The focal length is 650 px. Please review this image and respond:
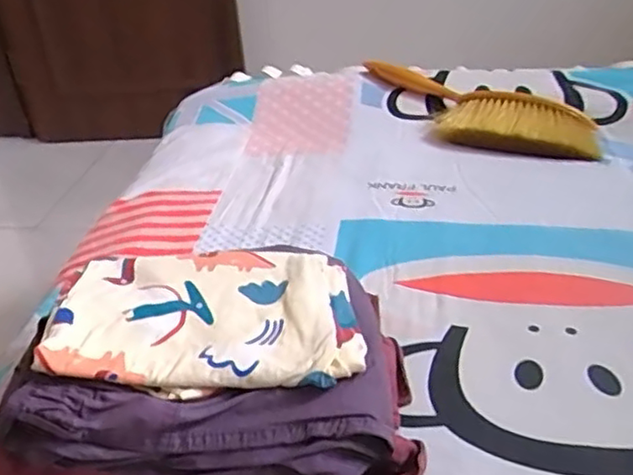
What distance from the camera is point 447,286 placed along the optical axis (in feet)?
2.310

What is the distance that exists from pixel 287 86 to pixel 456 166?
0.341 metres

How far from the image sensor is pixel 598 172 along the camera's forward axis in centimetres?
89.7

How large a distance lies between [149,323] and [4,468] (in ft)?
0.467

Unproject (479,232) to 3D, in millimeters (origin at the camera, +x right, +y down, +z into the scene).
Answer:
(196, -7, 780)

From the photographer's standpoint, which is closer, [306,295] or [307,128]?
[306,295]

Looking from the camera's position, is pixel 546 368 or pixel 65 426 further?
pixel 546 368

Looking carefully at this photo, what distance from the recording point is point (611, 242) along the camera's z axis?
75.5 centimetres

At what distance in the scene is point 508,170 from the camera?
3.025ft

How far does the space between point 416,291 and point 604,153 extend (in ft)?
1.375

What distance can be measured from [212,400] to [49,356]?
118 millimetres

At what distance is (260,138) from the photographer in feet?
3.400

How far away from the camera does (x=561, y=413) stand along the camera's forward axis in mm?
546

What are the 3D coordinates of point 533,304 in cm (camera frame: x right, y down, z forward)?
(22.1, 6.8, 66.4)

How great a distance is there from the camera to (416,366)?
0.604m

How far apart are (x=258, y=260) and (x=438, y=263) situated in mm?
264

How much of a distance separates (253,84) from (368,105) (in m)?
0.221

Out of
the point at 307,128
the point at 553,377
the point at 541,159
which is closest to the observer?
the point at 553,377

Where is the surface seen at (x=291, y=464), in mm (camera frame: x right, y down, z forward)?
(-17, 152, 436)

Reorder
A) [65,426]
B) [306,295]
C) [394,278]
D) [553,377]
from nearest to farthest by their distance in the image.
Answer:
[65,426] → [306,295] → [553,377] → [394,278]

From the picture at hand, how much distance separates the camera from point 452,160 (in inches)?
37.51

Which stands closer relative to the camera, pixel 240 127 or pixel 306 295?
pixel 306 295

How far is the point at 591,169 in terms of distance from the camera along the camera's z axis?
90.5cm
